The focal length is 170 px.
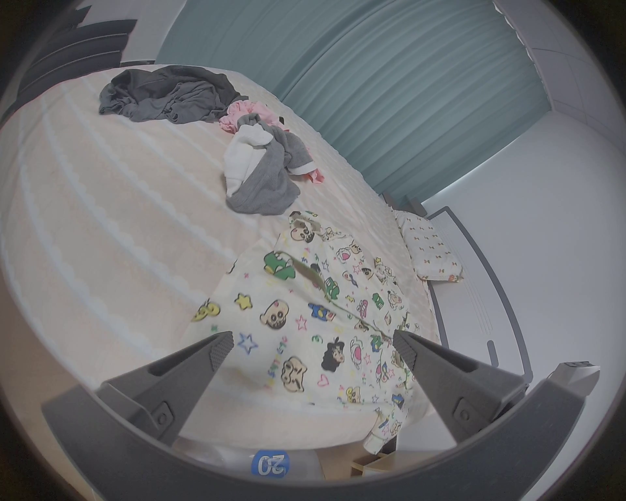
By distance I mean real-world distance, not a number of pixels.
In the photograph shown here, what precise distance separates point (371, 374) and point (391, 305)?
0.227 m

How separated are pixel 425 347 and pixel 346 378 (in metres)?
0.256

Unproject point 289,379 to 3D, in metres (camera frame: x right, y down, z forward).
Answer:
(-0.030, 0.170, 0.189)

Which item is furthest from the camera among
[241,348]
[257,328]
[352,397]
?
[352,397]

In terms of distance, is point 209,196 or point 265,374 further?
point 209,196

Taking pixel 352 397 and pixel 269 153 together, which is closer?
pixel 352 397

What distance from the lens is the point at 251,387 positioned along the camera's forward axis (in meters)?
0.157

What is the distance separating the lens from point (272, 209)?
0.320m

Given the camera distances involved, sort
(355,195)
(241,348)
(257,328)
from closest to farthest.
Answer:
1. (241,348)
2. (257,328)
3. (355,195)

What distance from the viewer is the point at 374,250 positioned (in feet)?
1.946

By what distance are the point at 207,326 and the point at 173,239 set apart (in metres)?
0.119

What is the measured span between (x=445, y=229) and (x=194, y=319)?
5.314ft

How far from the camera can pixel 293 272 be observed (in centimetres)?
23.7

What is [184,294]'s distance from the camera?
0.534 feet

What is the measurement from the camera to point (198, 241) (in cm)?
20.6

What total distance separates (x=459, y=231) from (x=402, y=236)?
0.531 metres

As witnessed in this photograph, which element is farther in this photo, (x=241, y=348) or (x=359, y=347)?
(x=359, y=347)

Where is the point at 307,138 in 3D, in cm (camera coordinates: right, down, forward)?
(-2.3, -59.9, 80.2)

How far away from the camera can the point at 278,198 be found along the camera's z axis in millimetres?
329

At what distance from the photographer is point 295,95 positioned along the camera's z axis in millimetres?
1085

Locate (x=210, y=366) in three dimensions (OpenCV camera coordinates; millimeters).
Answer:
(-53, 60, 69)

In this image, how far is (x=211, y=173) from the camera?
0.276 m

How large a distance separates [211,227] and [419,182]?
187.7 cm
